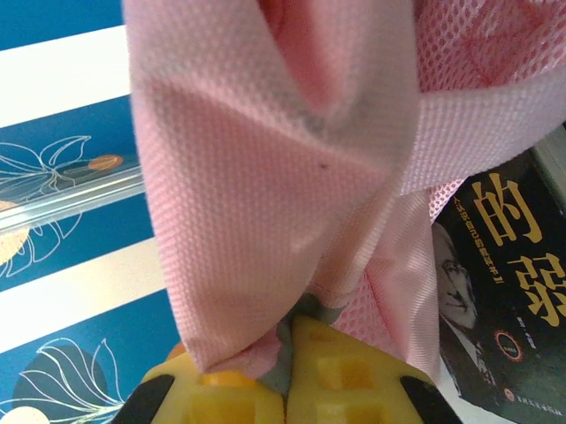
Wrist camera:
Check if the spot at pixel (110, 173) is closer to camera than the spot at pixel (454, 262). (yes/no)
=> No
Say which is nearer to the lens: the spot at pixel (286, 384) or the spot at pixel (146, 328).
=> The spot at pixel (286, 384)
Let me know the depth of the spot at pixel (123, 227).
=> 28.1 in
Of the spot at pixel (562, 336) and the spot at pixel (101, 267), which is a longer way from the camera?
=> The spot at pixel (101, 267)
